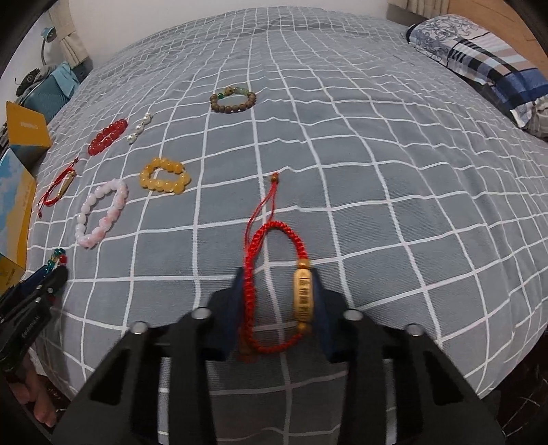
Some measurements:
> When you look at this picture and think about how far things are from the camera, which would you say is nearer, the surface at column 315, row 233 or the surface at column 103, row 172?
surface at column 315, row 233
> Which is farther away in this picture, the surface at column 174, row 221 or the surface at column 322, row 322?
surface at column 174, row 221
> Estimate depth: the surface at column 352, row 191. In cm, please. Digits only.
14.9
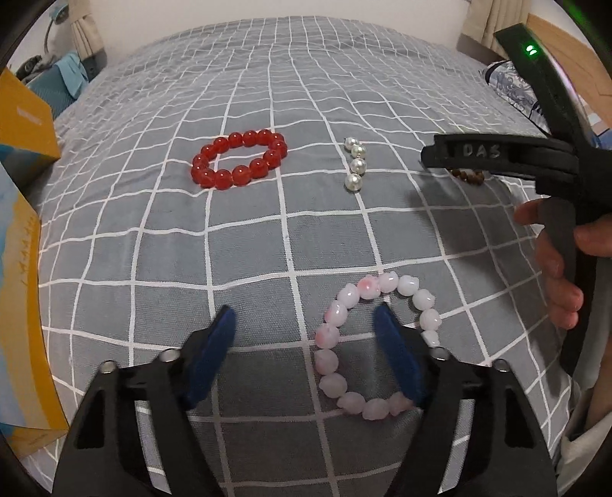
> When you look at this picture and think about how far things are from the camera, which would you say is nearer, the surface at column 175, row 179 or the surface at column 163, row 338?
surface at column 163, row 338
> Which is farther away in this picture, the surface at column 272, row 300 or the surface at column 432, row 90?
surface at column 432, row 90
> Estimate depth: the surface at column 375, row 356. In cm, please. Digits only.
10.2
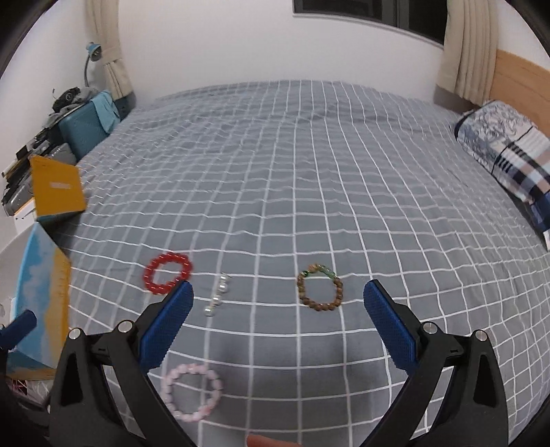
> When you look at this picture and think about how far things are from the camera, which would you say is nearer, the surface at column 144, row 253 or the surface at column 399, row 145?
surface at column 144, row 253
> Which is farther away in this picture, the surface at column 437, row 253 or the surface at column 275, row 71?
surface at column 275, row 71
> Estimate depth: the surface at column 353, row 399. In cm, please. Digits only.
14.8
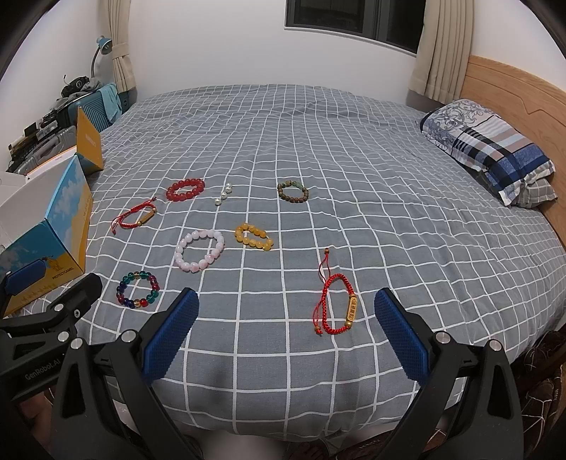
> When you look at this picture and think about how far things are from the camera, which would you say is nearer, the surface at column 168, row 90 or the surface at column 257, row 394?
surface at column 257, row 394
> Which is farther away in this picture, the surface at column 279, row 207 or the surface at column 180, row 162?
surface at column 180, row 162
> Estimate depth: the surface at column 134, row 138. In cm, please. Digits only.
63.8
